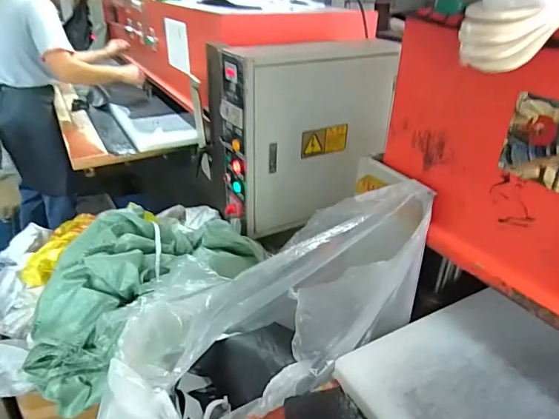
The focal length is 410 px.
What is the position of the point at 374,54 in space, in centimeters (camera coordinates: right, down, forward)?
(25.0, -40.7, 108.4)

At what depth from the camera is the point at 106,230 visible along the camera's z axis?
1.103m

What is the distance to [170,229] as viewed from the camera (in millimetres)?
1222

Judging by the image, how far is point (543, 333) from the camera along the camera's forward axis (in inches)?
24.22

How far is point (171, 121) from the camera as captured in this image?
1.515 m

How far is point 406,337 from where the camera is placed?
640 mm

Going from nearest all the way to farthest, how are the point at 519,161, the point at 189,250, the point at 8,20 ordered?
1. the point at 519,161
2. the point at 189,250
3. the point at 8,20

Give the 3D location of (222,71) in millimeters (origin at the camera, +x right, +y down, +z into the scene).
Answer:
(-142, -341, 1020)

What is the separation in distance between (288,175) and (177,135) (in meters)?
0.473

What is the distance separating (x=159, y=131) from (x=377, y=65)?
2.498 feet

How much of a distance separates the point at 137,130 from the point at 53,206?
75.1cm

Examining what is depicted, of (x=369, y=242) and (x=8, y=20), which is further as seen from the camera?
(x=8, y=20)

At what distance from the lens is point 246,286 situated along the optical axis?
2.252ft

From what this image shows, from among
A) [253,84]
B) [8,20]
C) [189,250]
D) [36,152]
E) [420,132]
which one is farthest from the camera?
[36,152]

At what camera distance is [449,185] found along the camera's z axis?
0.639 m

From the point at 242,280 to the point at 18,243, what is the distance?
941 mm

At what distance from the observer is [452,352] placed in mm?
628

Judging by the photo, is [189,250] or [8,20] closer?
[189,250]

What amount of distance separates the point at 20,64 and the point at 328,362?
5.175 ft

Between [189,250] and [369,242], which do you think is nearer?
[369,242]

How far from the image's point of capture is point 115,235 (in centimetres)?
109.5

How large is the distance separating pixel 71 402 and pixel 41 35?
4.058ft

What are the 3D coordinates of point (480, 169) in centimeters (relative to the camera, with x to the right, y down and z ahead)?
(28.7, -5.7, 59.1)
